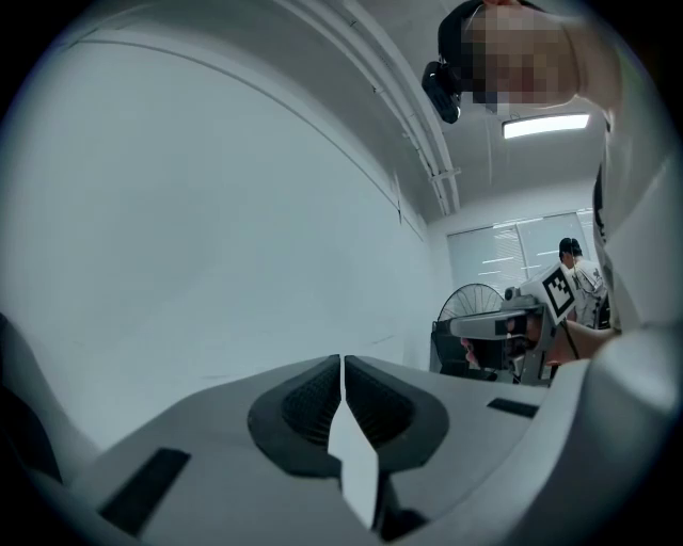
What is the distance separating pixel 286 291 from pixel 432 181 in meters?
2.084

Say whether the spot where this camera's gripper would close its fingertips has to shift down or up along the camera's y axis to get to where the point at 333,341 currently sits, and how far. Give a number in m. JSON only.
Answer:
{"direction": "down", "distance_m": 0.221}

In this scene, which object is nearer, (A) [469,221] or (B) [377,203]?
(B) [377,203]

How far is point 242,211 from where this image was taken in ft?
1.357

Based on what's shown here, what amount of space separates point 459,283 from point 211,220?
9.120 ft

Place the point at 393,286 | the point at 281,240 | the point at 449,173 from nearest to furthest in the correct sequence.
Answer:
the point at 281,240
the point at 393,286
the point at 449,173

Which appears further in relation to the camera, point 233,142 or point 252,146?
point 252,146

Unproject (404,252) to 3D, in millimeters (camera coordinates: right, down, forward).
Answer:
(592, -202, 1418)

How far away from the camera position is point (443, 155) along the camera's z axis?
1.290 m

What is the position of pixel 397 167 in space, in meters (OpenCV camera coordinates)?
(0.721, -1.351, 1.767)

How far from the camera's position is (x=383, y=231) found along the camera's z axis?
1120 mm

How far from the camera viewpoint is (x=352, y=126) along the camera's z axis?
110.6 centimetres

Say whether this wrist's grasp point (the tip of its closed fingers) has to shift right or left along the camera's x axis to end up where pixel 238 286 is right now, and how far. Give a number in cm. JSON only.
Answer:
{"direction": "left", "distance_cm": 28.0}

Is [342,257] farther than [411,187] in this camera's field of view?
No

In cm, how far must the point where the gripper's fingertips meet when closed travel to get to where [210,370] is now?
41.4

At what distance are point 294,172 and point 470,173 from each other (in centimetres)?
315.5

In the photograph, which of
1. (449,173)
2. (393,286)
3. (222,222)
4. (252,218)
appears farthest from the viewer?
(449,173)

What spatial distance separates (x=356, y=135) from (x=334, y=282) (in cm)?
131.8

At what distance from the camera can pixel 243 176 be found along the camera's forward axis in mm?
417

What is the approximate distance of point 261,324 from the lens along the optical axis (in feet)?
1.381

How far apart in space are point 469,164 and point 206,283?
369.6 cm

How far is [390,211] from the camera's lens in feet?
4.207

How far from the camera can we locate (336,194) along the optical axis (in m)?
0.761

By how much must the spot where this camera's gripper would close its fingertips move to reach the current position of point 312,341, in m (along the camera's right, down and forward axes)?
(-0.109, 0.188, 0.433)

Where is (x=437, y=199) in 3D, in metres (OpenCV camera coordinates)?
(1.721, -1.329, 2.483)

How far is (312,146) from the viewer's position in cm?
66.7

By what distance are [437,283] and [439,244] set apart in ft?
2.083
